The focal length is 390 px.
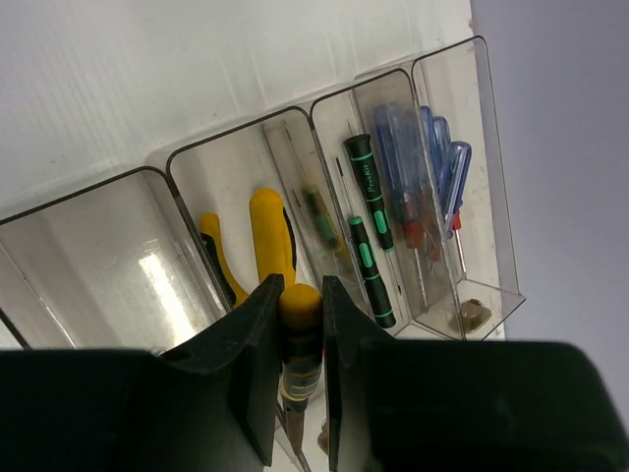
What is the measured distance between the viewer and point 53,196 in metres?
0.196

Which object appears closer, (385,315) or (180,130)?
(180,130)

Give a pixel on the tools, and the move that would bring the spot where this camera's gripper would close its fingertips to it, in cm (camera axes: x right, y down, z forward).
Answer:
[365,175], offset (4.2, -6.6, 14.0)

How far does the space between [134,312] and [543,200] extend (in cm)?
35.5

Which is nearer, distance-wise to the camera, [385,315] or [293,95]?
[293,95]

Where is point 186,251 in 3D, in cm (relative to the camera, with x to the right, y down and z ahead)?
(-7.9, 0.6, 23.2)

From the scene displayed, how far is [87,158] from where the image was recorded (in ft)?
0.663

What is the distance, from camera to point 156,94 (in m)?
0.216

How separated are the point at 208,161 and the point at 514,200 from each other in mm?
300

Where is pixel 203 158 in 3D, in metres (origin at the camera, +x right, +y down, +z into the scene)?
(-0.069, -0.050, 0.234)

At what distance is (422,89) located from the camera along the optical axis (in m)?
0.326

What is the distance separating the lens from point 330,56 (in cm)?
27.2

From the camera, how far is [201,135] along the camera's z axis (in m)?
0.232

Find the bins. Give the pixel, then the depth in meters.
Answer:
(118,256), 0.216 meters

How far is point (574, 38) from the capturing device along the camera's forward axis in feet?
0.936

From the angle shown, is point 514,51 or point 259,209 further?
point 514,51

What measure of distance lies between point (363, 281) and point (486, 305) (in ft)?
0.449

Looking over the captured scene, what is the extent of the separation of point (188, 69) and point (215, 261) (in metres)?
0.113

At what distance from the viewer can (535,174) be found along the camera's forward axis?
35.3cm
